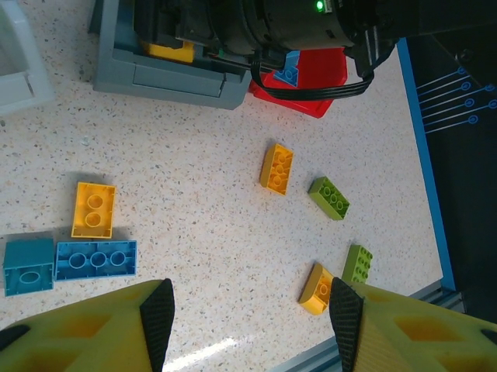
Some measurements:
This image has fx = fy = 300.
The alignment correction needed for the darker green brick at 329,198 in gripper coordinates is 11.1 cm right and 14.3 cm down.
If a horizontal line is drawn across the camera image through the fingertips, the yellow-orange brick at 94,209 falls above it.
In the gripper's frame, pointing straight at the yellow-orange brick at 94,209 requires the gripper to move down.
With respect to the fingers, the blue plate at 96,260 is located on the left.
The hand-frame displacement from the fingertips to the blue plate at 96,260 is 13.6 cm left, 10.4 cm down and 13.4 cm forward.
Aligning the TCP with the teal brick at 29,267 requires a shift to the left.
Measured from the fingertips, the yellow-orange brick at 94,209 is 22.3 cm away.
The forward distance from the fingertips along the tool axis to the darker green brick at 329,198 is 31.9 cm.
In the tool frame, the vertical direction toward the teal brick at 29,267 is down.
